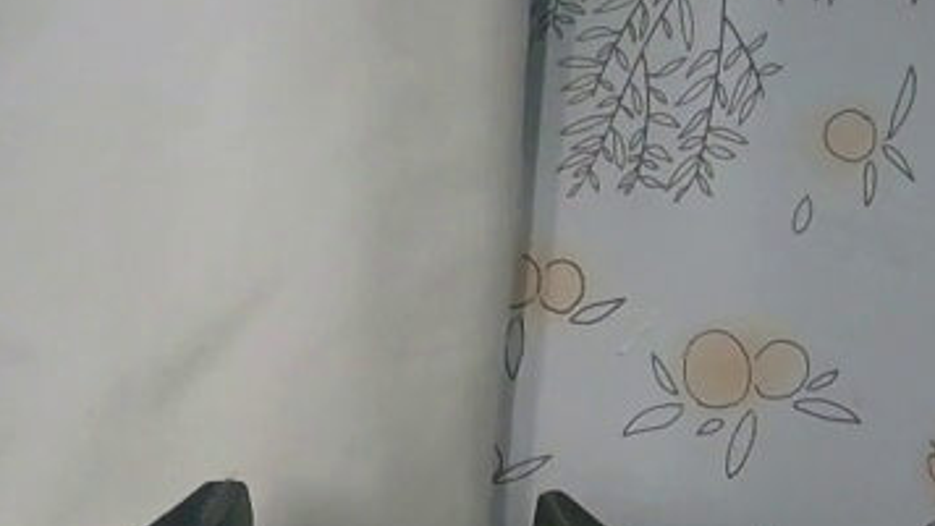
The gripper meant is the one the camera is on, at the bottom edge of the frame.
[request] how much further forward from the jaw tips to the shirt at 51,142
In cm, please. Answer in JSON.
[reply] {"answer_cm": 8.3}
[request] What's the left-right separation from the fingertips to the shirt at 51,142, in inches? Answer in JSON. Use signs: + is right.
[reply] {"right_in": -2.6}
